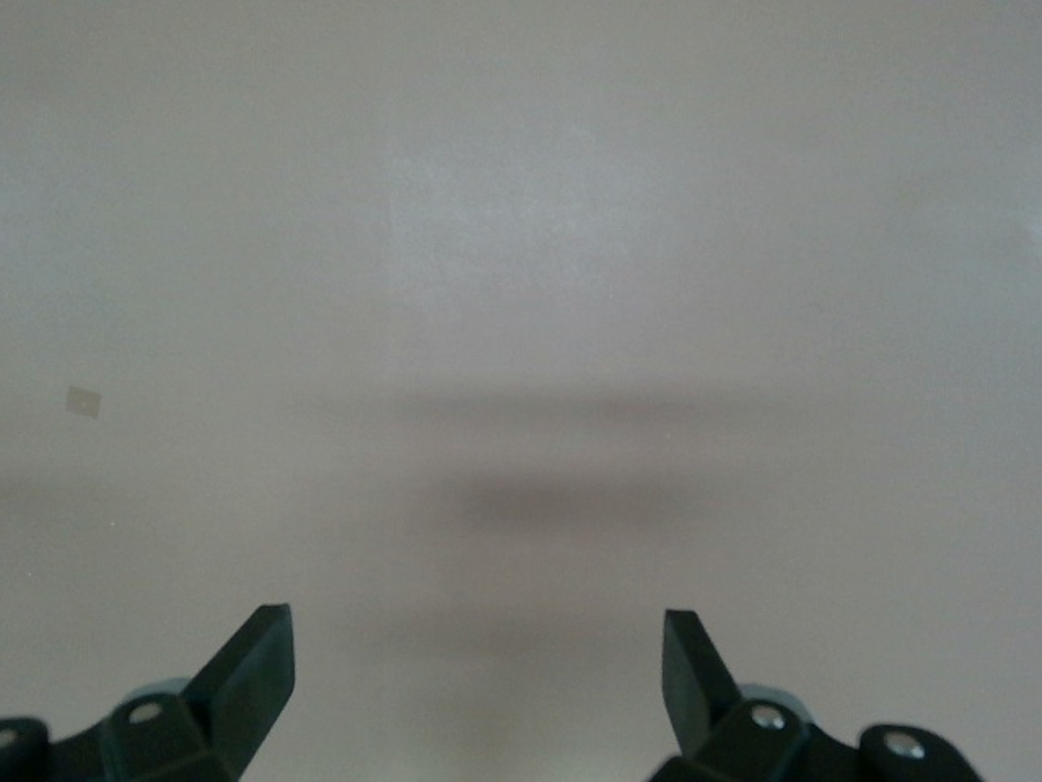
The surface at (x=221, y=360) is 0mm above the table.
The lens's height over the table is 554mm.
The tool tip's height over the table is 400mm.
